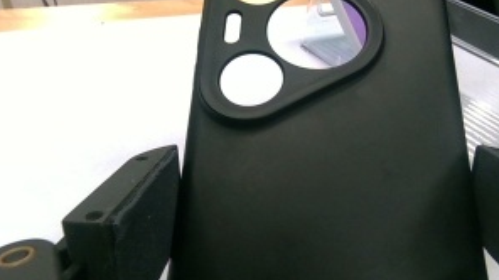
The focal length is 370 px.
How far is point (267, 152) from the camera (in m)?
0.094
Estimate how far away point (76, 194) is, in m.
0.191
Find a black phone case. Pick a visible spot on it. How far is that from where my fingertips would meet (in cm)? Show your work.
Where the fingertips would meet: at (319, 168), depth ≈ 11.2 cm
Black phone case: at (327, 267), depth ≈ 8.5 cm
Ahead = object depth - fingertip depth = 8.5 - 11.2 = -2.7 cm
Right of the fingertips ≈ 0.0 cm
Down from the fingertips ≈ 2.2 cm
Total distance = √(ahead² + right² + down²) = √((-2.7)² + 0.0² + 2.2²) = 3.5 cm
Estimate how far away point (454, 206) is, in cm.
8.8
